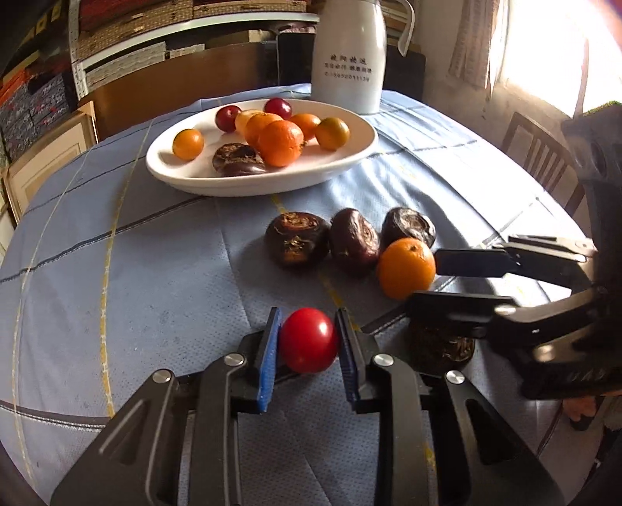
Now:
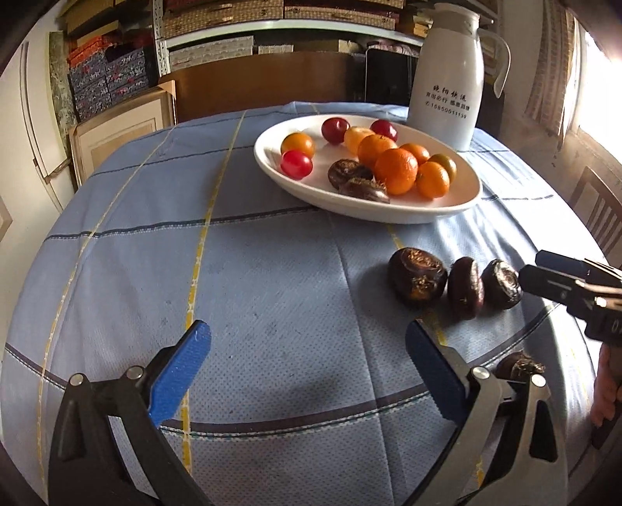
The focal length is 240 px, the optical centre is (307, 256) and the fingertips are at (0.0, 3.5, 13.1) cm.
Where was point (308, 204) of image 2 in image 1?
[194, 195]
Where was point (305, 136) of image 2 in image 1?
[193, 130]
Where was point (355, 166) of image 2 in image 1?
[237, 148]
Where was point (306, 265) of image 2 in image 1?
[193, 251]
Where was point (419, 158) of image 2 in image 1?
[308, 126]
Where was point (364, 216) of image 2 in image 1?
[243, 193]
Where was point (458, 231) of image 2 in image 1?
[356, 187]
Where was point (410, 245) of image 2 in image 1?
[294, 211]
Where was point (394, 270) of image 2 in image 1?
[271, 238]
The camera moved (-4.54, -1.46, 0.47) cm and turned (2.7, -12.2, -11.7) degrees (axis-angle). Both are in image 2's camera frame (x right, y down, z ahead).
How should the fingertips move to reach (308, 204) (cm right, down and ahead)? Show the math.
Same point in image 1: (194, 195)
Lens distortion: too large to triangulate
Depth by eye ≈ 21.3 cm
Right of the camera = (x - centre x) × depth / focal length = (308 - 307) × 21.3 / 240 = 0.1 cm
Down from the camera = (y - centre y) × depth / focal length = (204 - 256) × 21.3 / 240 = -4.6 cm
Offset = (right, down, depth) - fingertips = (0.1, -4.6, 21.3) - (0.0, 3.5, 13.1) = (0.1, -8.1, 8.2) cm
Between the fingers? no
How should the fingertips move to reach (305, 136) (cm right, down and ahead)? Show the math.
Same point in image 1: (193, 130)
Lens distortion: too large to triangulate
Depth by eye ≈ 23.2 cm
Right of the camera ≈ -0.2 cm
Down from the camera ≈ -12.7 cm
Offset = (right, down, depth) - fingertips = (-0.2, -12.7, 23.2) - (0.0, 3.5, 13.1) = (-0.2, -16.2, 10.1) cm
Between the fingers? no
